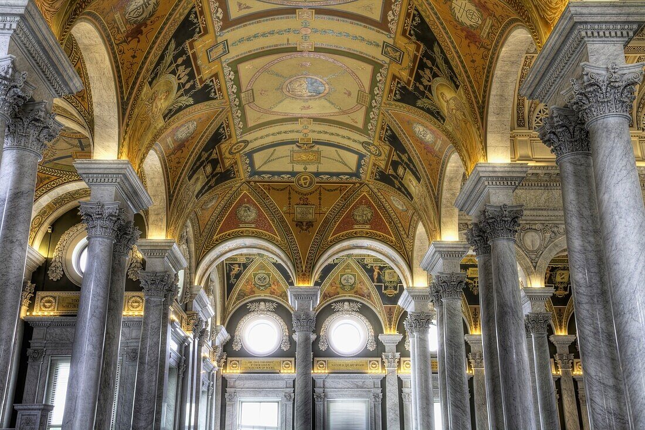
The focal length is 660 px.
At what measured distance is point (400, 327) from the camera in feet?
90.7

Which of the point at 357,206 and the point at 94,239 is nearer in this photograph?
the point at 94,239

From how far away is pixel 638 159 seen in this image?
1423cm

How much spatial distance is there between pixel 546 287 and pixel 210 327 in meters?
13.2

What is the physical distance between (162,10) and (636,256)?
28.5 feet

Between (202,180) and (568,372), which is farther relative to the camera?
(568,372)

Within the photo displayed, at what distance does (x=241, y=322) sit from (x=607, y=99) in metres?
21.8

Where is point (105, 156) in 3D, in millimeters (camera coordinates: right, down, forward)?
(-3894, -1040, 11914)

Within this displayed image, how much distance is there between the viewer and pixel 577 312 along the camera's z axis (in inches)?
308

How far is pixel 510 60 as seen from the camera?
36.6ft

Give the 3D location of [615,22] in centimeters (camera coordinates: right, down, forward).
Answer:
(341, -224, 774)

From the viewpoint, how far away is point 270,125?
17.8 meters

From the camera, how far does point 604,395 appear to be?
7266mm

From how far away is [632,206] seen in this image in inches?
277

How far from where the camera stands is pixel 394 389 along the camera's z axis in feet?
86.3

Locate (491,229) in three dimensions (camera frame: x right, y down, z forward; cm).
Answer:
(290, 24, 1139)

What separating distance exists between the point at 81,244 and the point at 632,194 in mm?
16126

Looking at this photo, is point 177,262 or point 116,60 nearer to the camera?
point 116,60

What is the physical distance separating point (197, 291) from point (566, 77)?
14660 mm

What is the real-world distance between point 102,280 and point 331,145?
31.1 ft

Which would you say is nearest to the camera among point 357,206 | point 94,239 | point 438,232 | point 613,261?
point 613,261

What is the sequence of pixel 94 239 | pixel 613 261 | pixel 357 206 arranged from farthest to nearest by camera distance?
pixel 357 206, pixel 94 239, pixel 613 261

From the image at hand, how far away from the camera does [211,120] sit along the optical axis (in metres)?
16.2
